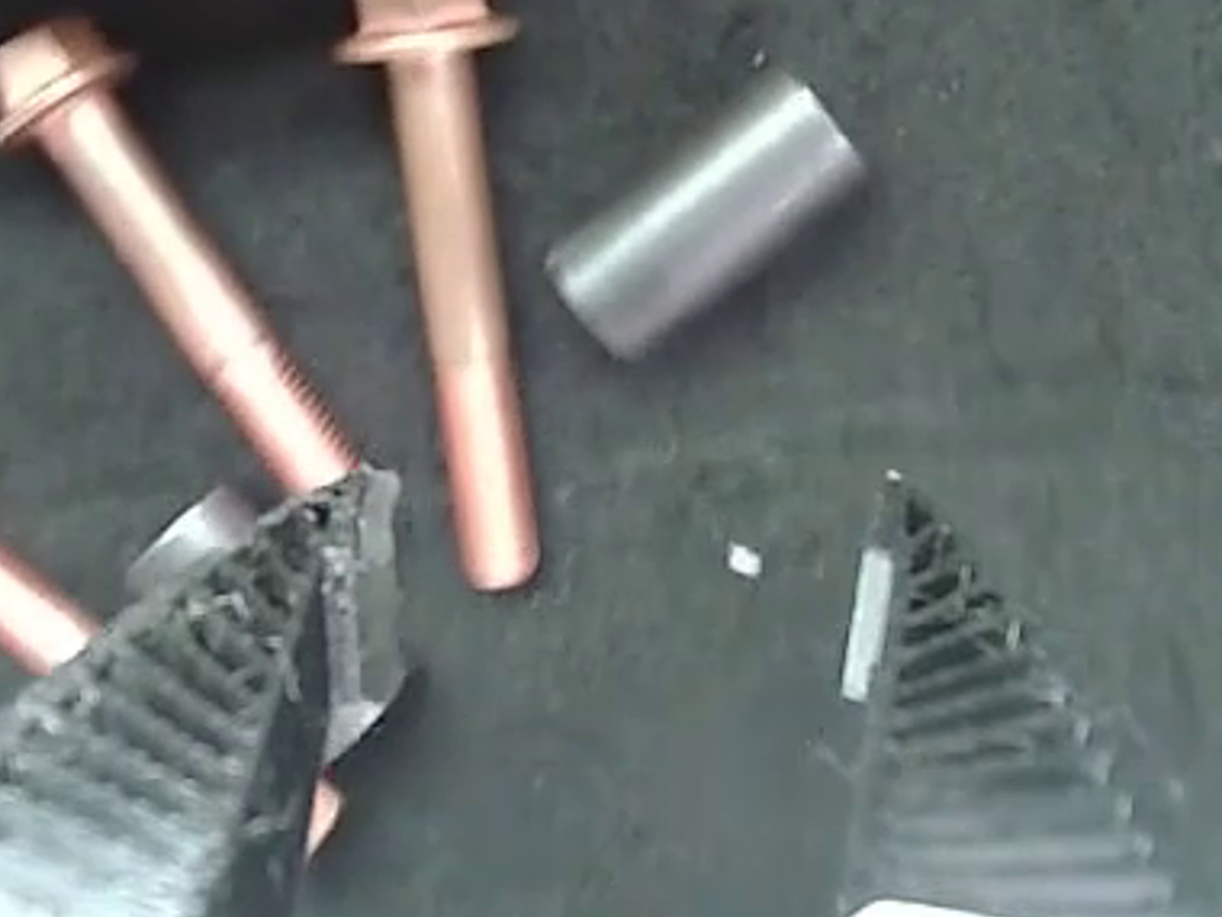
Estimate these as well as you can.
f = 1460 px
A guess about which side of the loose sleeve at (705, 217) the bolts at (159, 236) is on turned out incorrect. Which side was guessed, right or left?
A: left
B: right
B
If this image were rotated a full 360 degrees, on which side of the loose sleeve at (705, 217) would the bolts at (159, 236) be, right or left?
A: left
B: right
A
